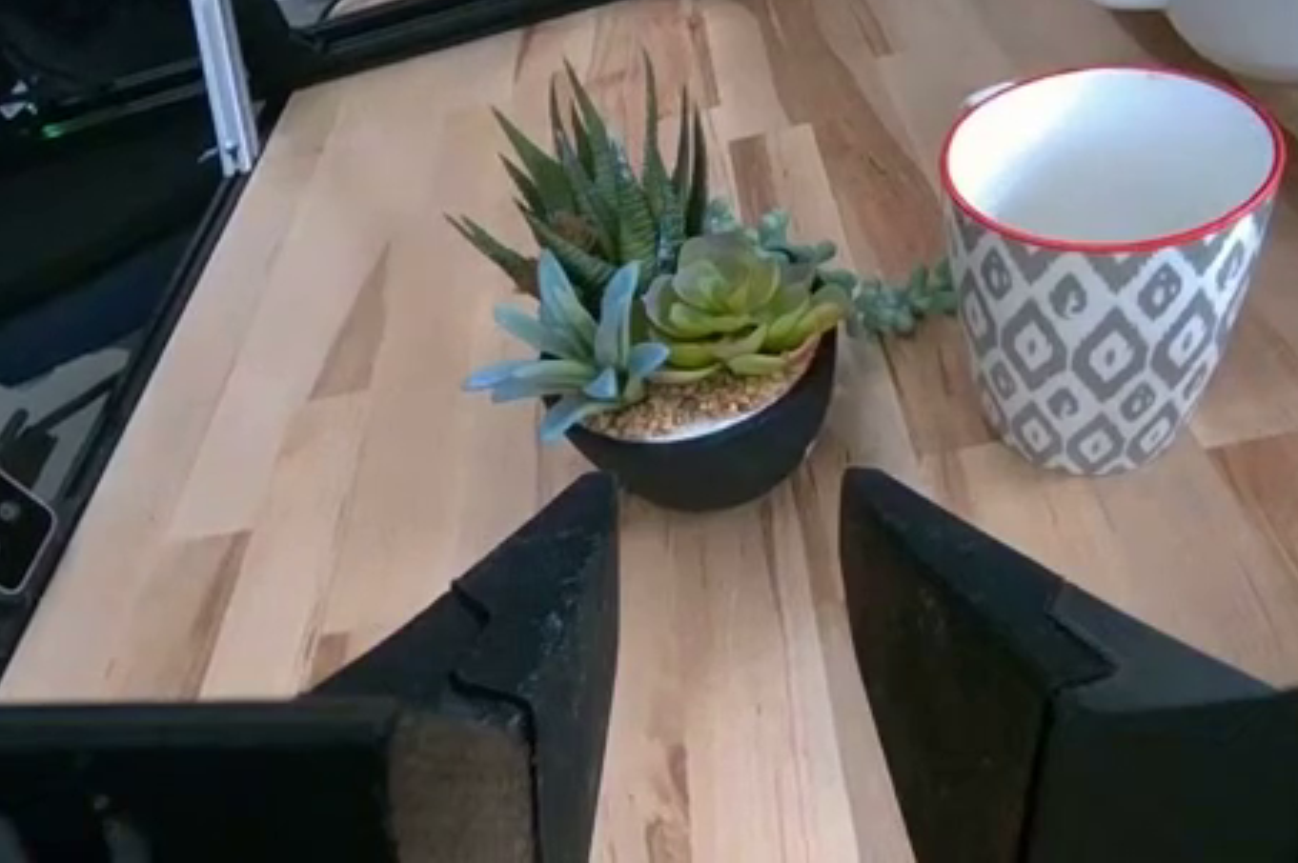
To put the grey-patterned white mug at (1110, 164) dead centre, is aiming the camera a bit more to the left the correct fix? No
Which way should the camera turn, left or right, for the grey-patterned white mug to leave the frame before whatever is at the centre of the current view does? Left
